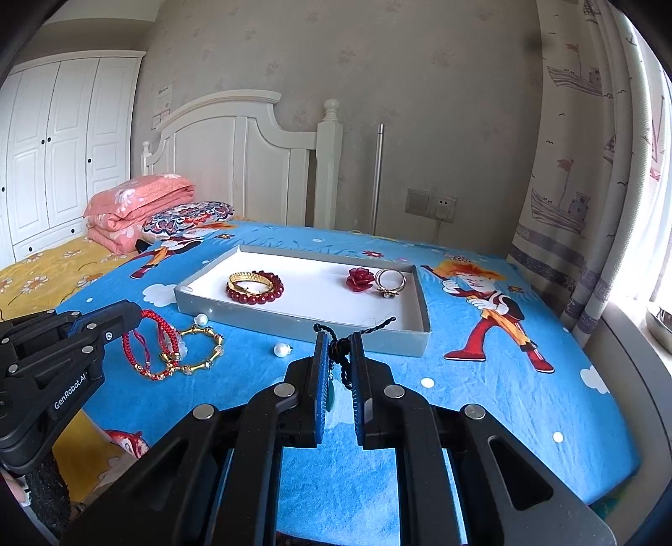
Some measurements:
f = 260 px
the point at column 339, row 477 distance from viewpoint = 0.135 m
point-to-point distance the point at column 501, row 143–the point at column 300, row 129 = 0.776 m
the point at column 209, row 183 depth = 1.169 m
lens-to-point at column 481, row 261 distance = 0.546 m
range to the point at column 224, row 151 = 1.065 m
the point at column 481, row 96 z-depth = 0.627 m
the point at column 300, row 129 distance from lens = 0.935 m
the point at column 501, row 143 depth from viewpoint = 0.665 m
